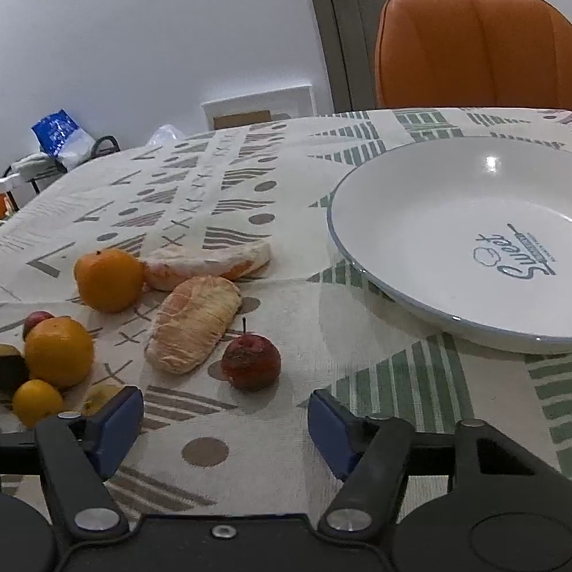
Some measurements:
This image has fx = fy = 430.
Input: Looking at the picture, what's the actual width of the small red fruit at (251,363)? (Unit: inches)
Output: The small red fruit at (251,363): about 1.0 in.
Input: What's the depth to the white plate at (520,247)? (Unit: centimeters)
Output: That's 20.6 cm.
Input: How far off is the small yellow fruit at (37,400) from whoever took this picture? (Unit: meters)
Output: Its depth is about 0.189 m.
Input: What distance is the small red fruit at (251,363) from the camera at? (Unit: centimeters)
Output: I'd say 17.9 cm.
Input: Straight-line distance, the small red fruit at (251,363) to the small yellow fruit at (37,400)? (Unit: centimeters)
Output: Roughly 10.4 cm in a straight line.
